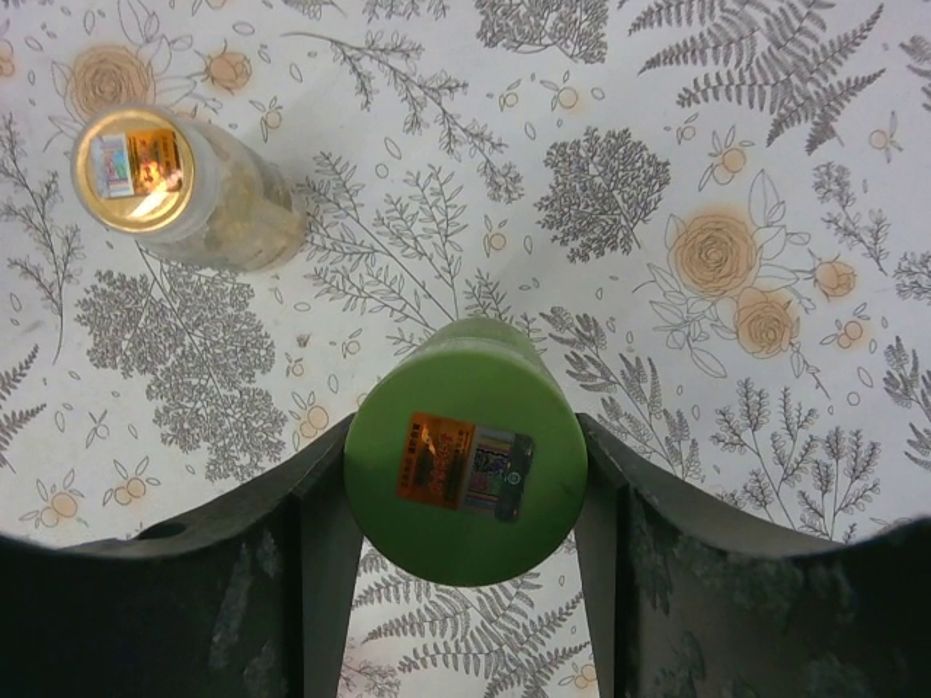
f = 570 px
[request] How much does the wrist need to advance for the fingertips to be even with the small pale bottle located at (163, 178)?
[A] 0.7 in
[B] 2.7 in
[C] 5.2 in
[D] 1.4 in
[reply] [B] 2.7 in
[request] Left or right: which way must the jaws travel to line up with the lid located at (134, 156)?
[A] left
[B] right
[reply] [A] left
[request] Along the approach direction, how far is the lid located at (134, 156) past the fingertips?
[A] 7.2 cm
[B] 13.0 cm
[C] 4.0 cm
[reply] [A] 7.2 cm
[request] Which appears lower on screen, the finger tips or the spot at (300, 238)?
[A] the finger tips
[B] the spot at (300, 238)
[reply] [A] the finger tips
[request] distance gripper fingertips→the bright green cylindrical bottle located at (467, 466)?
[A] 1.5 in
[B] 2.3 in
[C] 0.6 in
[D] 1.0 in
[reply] [A] 1.5 in
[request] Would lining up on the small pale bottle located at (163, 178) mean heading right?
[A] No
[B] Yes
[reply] [A] No
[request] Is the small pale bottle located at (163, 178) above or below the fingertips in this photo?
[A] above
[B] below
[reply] [A] above
